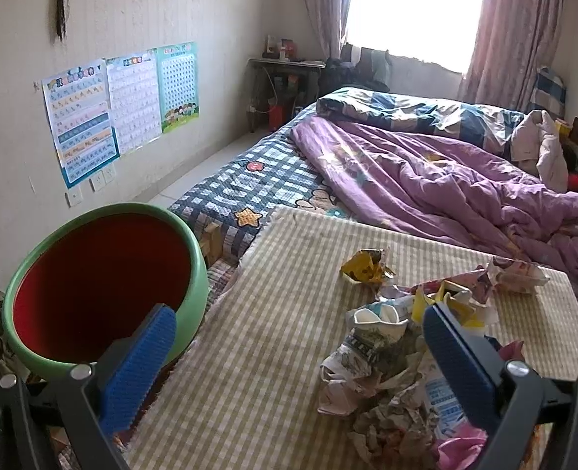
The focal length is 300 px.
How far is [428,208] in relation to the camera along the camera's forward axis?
1018 millimetres

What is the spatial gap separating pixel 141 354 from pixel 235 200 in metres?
1.00

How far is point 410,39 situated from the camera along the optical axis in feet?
7.19

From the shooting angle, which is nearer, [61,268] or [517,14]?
[61,268]

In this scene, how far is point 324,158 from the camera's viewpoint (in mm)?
1324

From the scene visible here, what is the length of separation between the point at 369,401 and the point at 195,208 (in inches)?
35.15

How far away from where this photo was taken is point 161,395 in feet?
0.77

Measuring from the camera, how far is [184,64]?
1732 mm

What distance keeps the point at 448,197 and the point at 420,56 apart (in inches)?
81.45

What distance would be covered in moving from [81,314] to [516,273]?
2.007 ft

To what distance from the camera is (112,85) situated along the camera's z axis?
4.213 ft

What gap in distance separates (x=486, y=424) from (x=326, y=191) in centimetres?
115.9

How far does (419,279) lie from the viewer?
372mm

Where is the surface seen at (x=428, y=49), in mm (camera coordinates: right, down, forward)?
(1257, -1674, 2184)

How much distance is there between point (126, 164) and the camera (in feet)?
5.25

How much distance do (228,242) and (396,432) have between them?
809 millimetres

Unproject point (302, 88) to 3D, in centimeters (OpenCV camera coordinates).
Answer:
(11.7, -139.9, 268.9)

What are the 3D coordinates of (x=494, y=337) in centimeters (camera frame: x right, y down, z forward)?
(24.7, 12.8, 29.4)

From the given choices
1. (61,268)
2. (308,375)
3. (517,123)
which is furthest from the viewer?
(517,123)

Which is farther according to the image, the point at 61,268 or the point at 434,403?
the point at 61,268

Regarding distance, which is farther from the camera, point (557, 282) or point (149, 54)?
point (149, 54)

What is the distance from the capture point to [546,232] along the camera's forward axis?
0.85m

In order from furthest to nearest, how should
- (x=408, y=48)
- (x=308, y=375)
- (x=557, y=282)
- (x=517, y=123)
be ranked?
1. (x=408, y=48)
2. (x=517, y=123)
3. (x=557, y=282)
4. (x=308, y=375)
